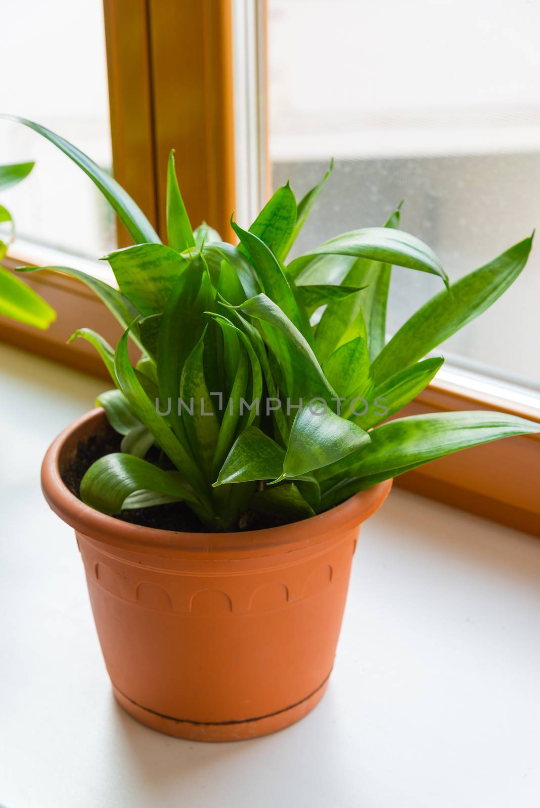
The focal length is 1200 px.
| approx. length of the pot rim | 15.1 cm |
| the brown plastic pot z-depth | 58.8 cm |
